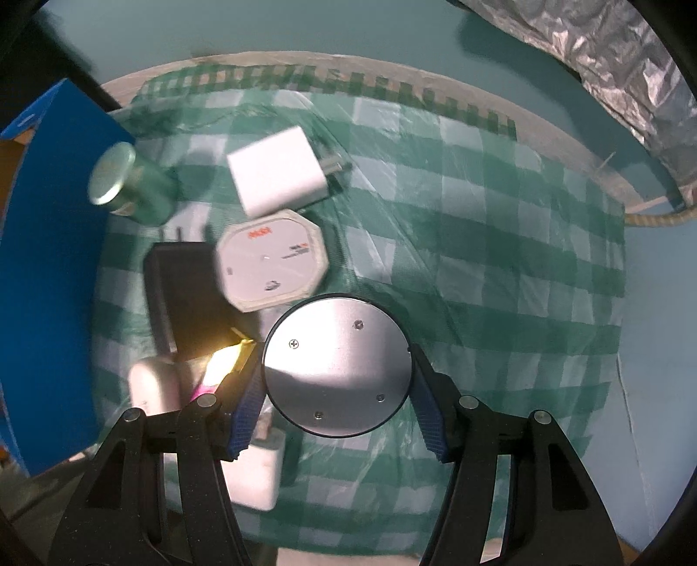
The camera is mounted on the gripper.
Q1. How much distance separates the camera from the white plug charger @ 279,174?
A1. 14.4cm

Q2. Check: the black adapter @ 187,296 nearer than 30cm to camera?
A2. Yes

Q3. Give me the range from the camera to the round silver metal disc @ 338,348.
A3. 9.7cm

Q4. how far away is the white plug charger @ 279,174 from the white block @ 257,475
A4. 18.3cm

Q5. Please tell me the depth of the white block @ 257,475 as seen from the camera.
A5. 12.9cm

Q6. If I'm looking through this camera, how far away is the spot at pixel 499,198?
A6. 16.9cm

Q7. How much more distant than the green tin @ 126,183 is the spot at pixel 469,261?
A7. 5.5cm

